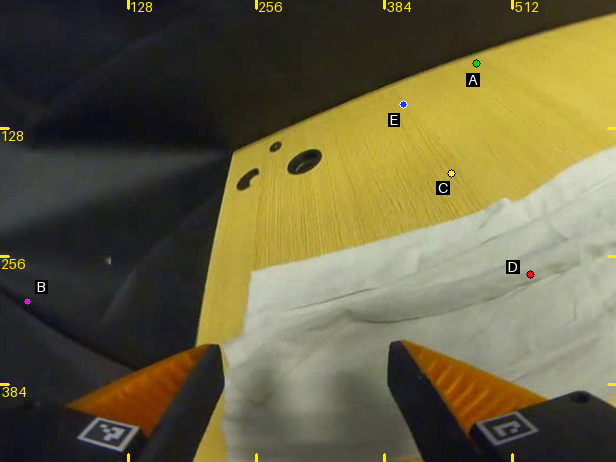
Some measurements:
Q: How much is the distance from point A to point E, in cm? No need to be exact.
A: 16
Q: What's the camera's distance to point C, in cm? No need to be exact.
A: 35
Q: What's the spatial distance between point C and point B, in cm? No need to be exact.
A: 68
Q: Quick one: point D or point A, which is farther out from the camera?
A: point A
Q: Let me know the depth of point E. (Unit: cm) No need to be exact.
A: 49
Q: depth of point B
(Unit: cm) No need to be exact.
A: 45
